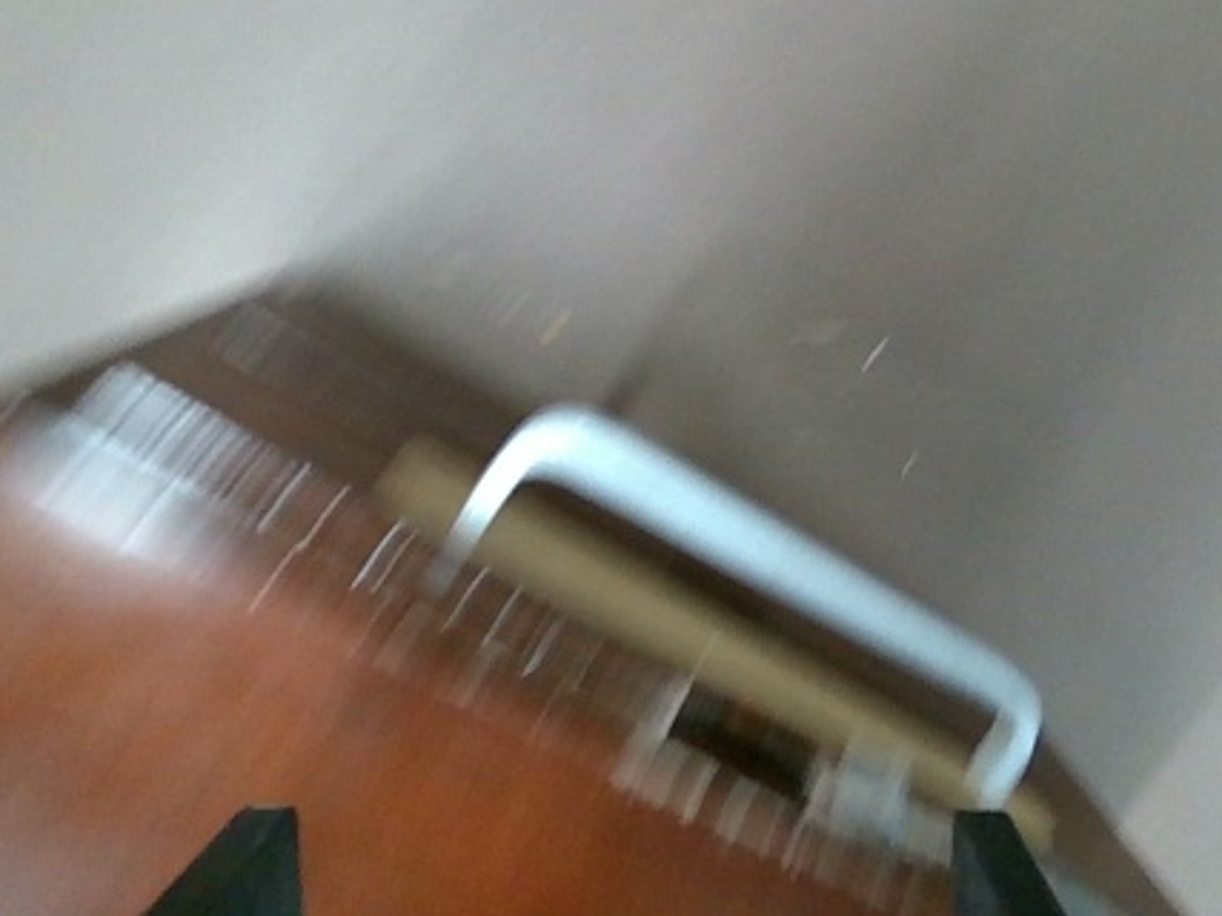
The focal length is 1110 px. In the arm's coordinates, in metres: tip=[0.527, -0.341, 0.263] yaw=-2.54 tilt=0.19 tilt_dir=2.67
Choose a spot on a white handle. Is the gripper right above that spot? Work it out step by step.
White handle: at (579, 450)
Spot straight below the gripper: (612, 549)
Gap right in the picture ≈ -0.007 m
Gap up in the picture ≈ 0.027 m
Picture right, in the arm's axes = (cos(yaw), sin(yaw)) = (cos(-2.54), sin(-2.54)) = (-0.824, -0.566)
Picture up, in the arm's axes = (-sin(yaw), cos(yaw)) = (0.566, -0.824)
Move = gap right × picture right + gap up × picture up = -0.007 × (-0.824, -0.566) + 0.027 × (0.566, -0.824) = (0.021, -0.018) m
Target = tip + move = (0.527, -0.341) + (0.021, -0.018) = (0.548, -0.359) m
Distance to move = √(0.021² + (-0.018)²) = 0.028 m
Lined up (within 0.02 m)? 0.028 ≥ 0.02, so no
